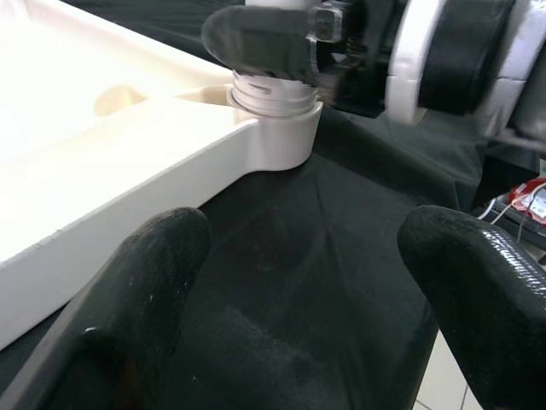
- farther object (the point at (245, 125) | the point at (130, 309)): The point at (245, 125).
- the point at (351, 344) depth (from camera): 0.147 m.
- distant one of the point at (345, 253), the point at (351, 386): The point at (345, 253).
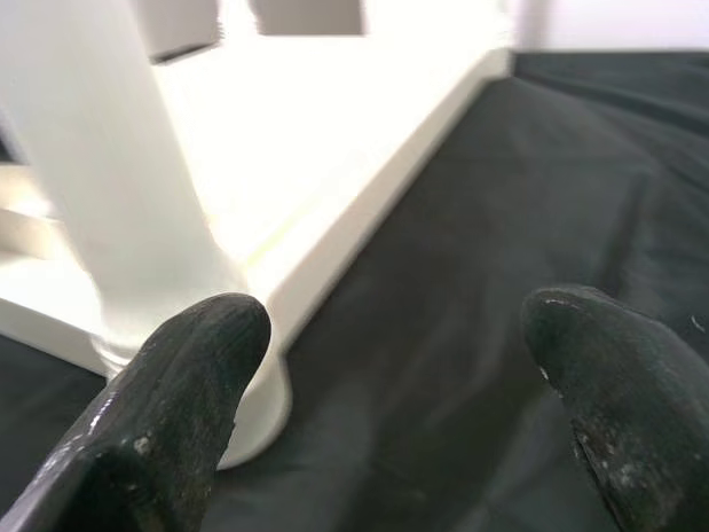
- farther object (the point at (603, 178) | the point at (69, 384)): The point at (603, 178).
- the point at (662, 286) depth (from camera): 0.214 m.
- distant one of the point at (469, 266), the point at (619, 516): The point at (469, 266).
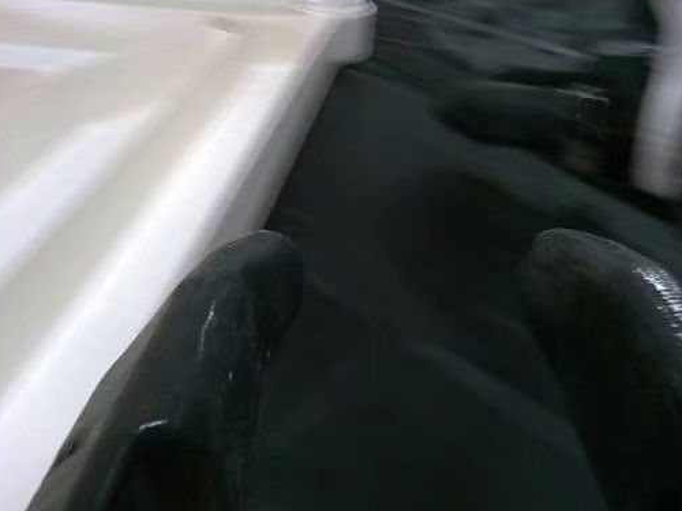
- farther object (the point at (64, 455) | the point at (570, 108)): The point at (570, 108).
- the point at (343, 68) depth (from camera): 0.394 m.
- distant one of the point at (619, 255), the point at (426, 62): The point at (426, 62).
